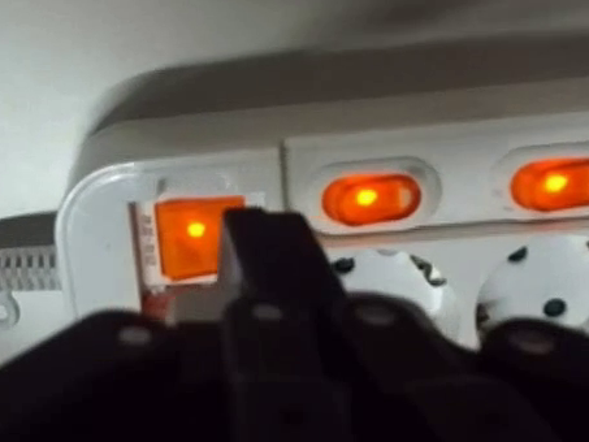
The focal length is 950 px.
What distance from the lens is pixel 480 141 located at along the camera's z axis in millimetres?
227

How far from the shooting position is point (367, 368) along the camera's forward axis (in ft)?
0.398

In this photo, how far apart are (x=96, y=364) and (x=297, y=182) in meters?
0.119

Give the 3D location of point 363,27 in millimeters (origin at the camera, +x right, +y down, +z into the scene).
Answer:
(17, -50, 254)

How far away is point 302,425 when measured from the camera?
100 mm

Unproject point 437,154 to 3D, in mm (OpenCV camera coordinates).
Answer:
(31, -15, 227)

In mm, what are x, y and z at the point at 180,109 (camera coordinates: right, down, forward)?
(-31, -30, 257)

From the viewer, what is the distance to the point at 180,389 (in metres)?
0.123

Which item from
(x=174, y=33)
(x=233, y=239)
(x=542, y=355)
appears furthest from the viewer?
(x=174, y=33)

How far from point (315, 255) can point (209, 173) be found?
7.5 cm

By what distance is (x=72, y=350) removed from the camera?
11.5 cm

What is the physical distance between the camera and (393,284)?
244 mm

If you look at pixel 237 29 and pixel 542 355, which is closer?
pixel 542 355

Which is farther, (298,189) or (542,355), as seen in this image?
(298,189)

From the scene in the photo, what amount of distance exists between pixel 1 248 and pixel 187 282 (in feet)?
0.218

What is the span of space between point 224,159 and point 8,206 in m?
0.076

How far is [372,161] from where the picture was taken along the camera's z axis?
0.226m

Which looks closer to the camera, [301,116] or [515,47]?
[301,116]

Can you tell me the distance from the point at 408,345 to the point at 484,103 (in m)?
0.122

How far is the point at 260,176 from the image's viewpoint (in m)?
0.224

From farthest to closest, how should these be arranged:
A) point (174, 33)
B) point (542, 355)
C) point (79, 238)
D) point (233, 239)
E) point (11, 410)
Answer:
point (174, 33) > point (79, 238) > point (233, 239) > point (542, 355) > point (11, 410)

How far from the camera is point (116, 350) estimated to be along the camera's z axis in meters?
0.115

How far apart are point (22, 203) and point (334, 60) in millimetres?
94
